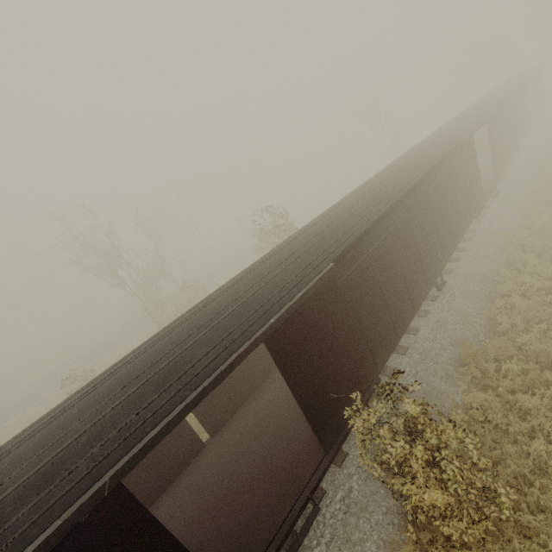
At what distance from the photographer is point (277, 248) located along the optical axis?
29.0ft

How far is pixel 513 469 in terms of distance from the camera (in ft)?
19.4

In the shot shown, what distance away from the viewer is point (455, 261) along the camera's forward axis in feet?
41.8

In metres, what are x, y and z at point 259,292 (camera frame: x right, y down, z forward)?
(-0.37, 0.37, 6.08)

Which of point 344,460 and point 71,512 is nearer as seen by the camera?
point 71,512

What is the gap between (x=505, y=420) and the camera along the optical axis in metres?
6.56

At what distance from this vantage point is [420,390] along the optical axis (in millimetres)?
8102

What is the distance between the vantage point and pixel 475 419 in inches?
263

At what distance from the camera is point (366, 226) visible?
741cm

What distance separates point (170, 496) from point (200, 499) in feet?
3.33

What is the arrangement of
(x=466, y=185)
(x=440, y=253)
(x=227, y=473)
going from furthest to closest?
(x=466, y=185) → (x=440, y=253) → (x=227, y=473)

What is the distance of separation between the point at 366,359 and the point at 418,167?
25.3 feet

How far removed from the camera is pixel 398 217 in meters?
8.45

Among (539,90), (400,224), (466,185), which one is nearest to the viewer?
(400,224)

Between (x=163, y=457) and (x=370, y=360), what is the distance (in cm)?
596

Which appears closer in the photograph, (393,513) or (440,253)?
(393,513)

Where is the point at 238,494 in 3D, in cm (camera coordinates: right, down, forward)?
(-84, 492, 621)

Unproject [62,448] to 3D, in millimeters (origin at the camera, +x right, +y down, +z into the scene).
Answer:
(-3050, 2458, 3943)

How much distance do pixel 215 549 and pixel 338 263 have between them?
6367 mm

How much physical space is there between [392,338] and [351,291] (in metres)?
2.48

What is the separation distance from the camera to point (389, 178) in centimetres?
1049

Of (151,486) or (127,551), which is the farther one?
(151,486)
